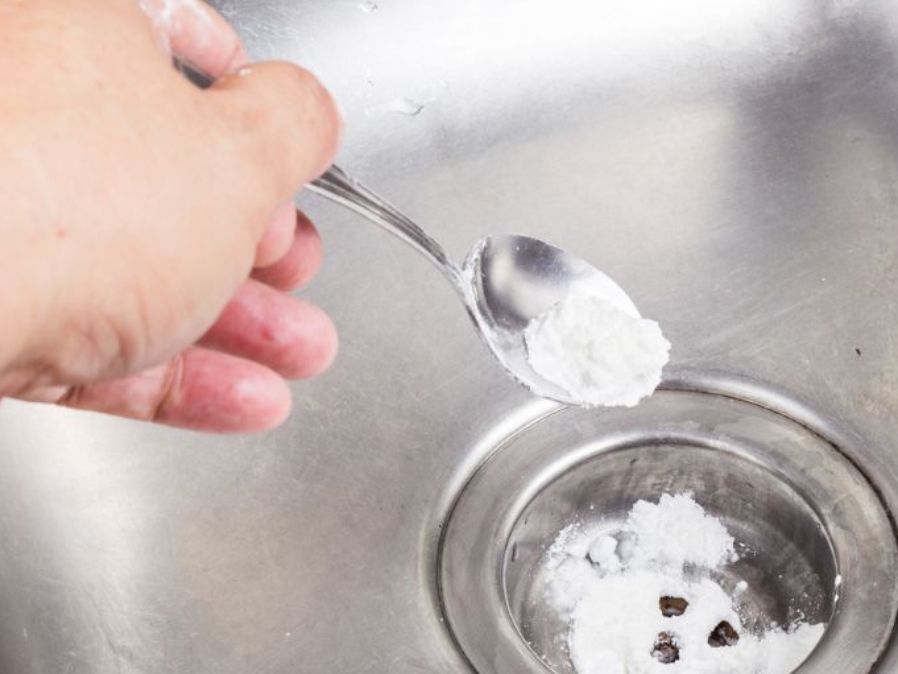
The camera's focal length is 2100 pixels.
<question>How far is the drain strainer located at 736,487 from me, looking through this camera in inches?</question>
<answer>19.5</answer>
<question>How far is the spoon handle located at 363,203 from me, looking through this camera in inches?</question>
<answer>16.9</answer>
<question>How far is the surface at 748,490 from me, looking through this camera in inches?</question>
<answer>19.4</answer>
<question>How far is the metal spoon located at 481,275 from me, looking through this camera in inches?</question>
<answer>18.9</answer>
